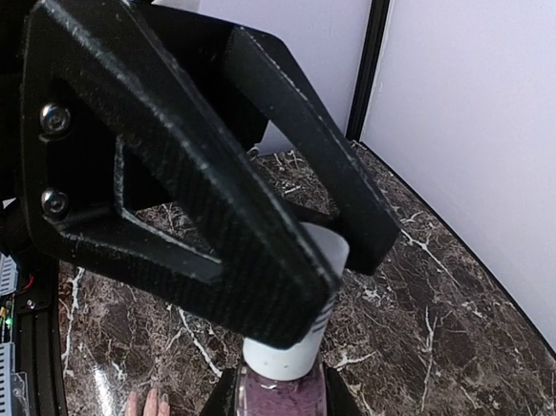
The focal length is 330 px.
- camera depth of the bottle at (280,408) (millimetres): 65
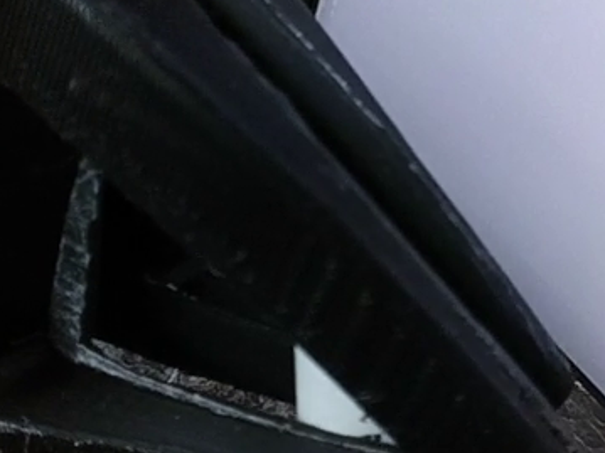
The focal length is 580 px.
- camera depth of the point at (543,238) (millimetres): 573
